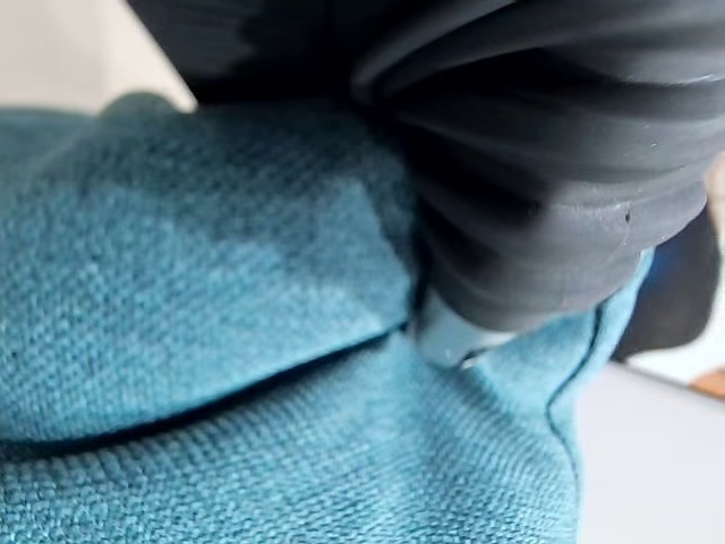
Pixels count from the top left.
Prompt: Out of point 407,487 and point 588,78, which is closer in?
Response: point 588,78

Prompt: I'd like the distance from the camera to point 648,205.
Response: 6.0 centimetres

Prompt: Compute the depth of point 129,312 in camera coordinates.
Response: 6.3 centimetres

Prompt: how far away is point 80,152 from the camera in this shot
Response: 6.1 centimetres

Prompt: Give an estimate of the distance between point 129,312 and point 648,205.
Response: 9.2 centimetres

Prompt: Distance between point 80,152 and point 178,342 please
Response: 3.7 centimetres

